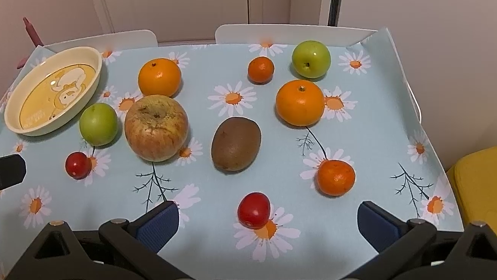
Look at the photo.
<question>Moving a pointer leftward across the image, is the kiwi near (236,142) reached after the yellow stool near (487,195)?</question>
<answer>Yes.</answer>
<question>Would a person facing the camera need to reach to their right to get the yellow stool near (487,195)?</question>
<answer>No.</answer>
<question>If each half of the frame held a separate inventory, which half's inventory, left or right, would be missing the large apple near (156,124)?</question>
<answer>Right.</answer>
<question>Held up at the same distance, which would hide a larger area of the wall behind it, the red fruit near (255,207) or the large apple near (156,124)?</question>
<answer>The large apple.</answer>
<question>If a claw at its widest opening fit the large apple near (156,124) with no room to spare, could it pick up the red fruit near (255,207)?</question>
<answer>Yes.</answer>
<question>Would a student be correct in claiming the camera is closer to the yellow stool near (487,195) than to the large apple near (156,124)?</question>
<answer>No.</answer>
